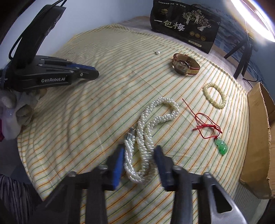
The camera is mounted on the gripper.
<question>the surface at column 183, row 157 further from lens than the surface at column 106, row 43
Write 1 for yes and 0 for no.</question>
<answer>0</answer>
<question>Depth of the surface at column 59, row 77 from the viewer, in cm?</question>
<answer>Approx. 9 centimetres</answer>
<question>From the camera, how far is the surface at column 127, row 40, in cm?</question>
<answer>Approx. 23 centimetres</answer>
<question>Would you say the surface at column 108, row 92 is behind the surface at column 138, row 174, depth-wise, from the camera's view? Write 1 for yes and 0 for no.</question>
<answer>1</answer>
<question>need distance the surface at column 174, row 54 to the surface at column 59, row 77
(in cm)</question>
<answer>Approx. 21 centimetres</answer>
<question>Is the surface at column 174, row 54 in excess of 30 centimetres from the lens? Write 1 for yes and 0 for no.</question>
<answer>0</answer>
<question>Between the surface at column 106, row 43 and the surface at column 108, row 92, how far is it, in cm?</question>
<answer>Approx. 19 centimetres</answer>
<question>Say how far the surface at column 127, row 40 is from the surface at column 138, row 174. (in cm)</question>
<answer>Approx. 31 centimetres</answer>
